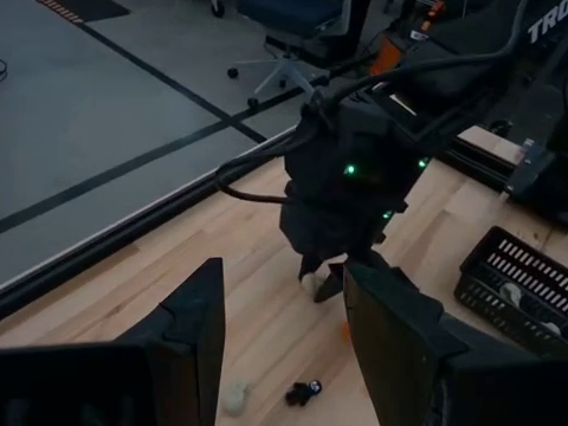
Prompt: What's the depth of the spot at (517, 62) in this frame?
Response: 0.298 m from the camera.

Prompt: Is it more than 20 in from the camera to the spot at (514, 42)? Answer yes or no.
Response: no

